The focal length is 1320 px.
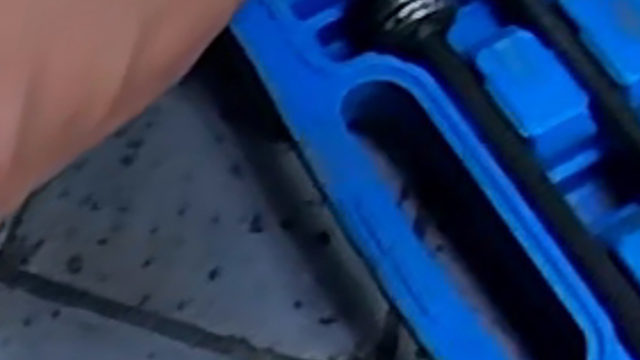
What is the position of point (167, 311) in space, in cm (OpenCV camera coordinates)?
(-5.8, 5.0, 50.4)

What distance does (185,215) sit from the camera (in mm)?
522

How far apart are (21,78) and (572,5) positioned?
27.8cm

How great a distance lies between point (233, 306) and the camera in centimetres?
50.7

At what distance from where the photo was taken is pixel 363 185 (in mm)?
474

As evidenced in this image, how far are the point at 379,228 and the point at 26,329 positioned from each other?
0.14 metres

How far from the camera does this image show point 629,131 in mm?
504

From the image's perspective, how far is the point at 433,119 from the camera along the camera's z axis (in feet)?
1.60

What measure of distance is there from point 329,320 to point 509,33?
0.13 metres

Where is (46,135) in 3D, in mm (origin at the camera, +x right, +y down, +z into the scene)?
(-65, -10, 309)

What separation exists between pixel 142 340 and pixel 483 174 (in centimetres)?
14.4

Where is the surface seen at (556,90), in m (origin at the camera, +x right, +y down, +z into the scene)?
(0.088, -0.034, 0.501)

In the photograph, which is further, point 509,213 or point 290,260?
point 290,260

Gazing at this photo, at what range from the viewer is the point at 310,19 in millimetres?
527

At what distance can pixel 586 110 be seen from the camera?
496 mm

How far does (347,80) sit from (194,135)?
0.259 ft

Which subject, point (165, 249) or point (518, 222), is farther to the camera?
point (165, 249)

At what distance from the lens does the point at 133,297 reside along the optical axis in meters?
0.51

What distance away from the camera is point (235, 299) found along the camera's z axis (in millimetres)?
507

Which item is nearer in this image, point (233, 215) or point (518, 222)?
point (518, 222)

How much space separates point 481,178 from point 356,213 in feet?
0.15
